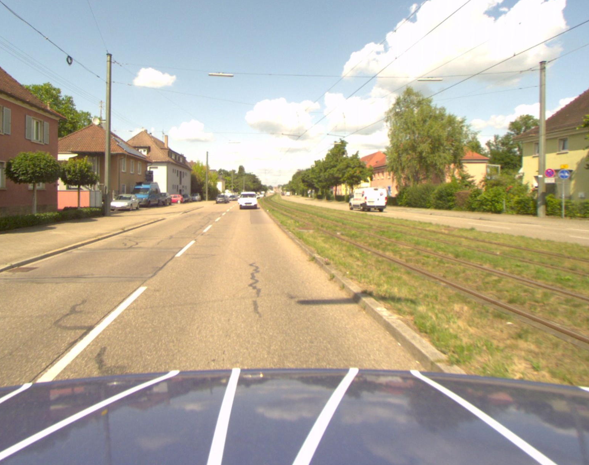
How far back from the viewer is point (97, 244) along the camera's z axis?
11.4 metres

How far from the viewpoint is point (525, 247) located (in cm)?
1116

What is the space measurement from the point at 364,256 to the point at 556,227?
13.8 m

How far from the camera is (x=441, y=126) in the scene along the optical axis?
137 feet

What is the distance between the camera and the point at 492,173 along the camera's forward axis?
122 ft

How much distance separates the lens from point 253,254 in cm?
911

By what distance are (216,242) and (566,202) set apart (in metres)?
24.6

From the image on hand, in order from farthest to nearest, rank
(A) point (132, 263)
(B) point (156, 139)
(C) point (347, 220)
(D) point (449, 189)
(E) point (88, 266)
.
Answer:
(B) point (156, 139), (D) point (449, 189), (C) point (347, 220), (A) point (132, 263), (E) point (88, 266)

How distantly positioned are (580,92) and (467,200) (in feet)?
37.6

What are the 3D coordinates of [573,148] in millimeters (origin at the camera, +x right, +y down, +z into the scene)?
(20473, -6542, 29681)

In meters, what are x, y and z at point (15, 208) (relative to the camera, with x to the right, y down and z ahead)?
(-15.40, -1.21, 16.77)

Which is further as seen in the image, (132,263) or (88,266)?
(132,263)

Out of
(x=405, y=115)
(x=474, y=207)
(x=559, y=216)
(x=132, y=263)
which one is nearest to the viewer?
(x=132, y=263)

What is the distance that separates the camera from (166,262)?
847 centimetres

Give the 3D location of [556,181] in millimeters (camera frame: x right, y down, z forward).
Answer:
(20213, -4285, 31240)

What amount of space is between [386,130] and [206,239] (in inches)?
1624

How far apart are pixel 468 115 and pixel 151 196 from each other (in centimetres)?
3888

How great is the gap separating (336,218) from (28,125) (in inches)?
734

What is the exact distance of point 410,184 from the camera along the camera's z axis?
4570cm

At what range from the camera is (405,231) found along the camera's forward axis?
545 inches

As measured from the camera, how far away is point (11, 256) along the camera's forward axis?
27.2 feet

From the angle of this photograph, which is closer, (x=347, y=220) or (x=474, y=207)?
(x=347, y=220)

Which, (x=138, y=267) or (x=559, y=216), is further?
(x=559, y=216)
